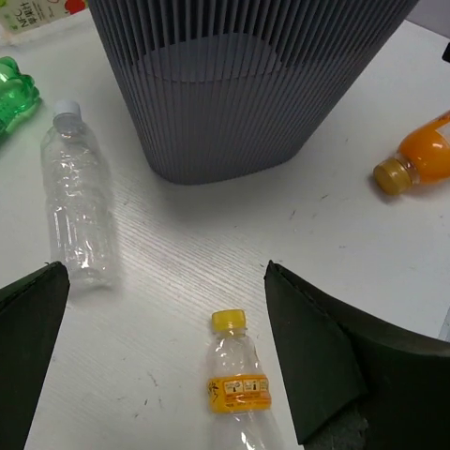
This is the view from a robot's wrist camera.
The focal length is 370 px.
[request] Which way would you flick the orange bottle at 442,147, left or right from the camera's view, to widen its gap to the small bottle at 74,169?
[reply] Right.
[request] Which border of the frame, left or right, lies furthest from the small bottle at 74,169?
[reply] Right.
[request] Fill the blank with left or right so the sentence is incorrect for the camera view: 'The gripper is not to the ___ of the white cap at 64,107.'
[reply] Right.
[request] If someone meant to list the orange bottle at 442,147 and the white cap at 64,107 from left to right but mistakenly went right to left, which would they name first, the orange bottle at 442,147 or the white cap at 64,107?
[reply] The orange bottle.
